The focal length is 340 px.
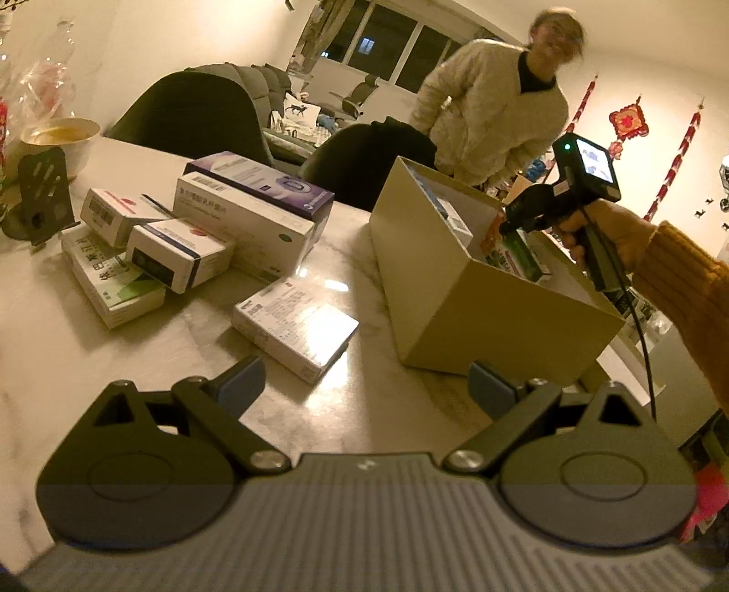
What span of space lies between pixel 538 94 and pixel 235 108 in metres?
0.915

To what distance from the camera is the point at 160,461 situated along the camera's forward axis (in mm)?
53

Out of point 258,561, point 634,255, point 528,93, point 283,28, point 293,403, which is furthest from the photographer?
point 283,28

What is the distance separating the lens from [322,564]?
0.036m

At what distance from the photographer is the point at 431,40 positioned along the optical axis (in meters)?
3.893

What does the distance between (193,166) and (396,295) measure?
24.2 centimetres

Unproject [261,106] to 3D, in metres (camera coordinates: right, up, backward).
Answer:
(-0.626, 1.076, -1.776)

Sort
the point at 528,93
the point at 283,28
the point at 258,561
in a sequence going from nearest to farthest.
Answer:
the point at 258,561 < the point at 528,93 < the point at 283,28

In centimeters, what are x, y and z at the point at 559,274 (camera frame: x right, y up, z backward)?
(27.1, 1.6, -42.3)

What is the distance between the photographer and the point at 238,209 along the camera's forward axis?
0.273 metres

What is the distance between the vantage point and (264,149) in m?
0.861

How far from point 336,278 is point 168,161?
0.323 metres

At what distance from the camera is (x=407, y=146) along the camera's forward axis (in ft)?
3.120

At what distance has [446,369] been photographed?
0.969ft

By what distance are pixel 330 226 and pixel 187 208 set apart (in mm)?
212

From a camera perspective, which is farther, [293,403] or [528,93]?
[528,93]

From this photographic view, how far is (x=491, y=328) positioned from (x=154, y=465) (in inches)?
10.36

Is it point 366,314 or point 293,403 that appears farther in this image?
point 366,314

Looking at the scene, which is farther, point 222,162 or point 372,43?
point 372,43

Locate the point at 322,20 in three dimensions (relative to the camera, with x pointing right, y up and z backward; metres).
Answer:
(-0.568, 3.455, -3.430)

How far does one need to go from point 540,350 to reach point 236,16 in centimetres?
186.9

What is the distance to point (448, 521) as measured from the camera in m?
0.044

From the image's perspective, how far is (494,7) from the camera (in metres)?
2.646
